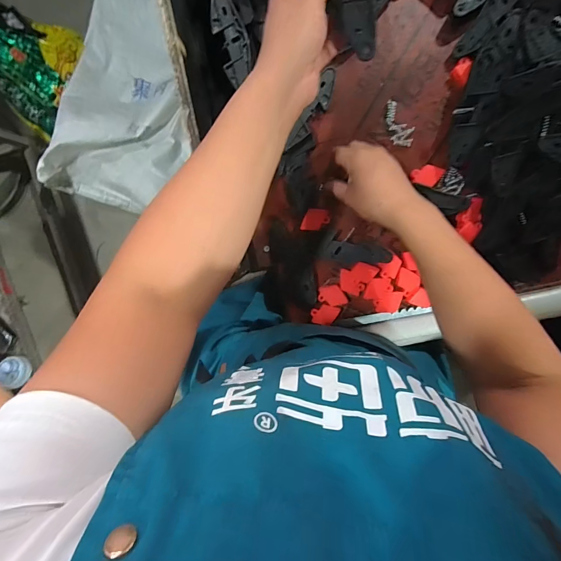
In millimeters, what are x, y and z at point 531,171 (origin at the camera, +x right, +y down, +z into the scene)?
(307, -133, 399)

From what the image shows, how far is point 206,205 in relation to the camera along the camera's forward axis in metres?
0.264

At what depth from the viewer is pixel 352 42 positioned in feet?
1.033

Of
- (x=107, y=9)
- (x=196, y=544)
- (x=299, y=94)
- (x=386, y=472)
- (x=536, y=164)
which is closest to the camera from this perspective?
(x=196, y=544)

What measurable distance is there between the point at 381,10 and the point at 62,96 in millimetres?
1114

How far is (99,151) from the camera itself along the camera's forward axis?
1100 mm

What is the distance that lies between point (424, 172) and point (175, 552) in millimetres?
467

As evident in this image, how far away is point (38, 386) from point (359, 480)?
0.195m

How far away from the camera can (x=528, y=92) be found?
375 millimetres

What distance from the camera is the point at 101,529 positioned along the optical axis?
138 millimetres

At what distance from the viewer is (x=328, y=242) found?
45.8 centimetres

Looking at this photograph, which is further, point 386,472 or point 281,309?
point 281,309

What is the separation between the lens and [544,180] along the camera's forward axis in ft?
1.324

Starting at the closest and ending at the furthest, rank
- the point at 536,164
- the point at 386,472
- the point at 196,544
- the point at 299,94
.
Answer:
the point at 196,544
the point at 386,472
the point at 299,94
the point at 536,164

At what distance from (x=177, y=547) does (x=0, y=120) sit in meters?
1.649

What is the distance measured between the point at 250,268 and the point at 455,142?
1.042 feet

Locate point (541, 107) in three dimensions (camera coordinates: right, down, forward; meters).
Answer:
(0.300, -0.198, 0.377)

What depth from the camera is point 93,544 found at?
0.133 m

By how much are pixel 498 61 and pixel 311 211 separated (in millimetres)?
282

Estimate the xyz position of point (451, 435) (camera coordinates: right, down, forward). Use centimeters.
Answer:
(10.1, 9.2, 19.4)

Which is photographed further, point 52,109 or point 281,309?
point 52,109

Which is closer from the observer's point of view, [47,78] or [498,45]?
[498,45]

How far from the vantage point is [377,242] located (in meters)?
0.463
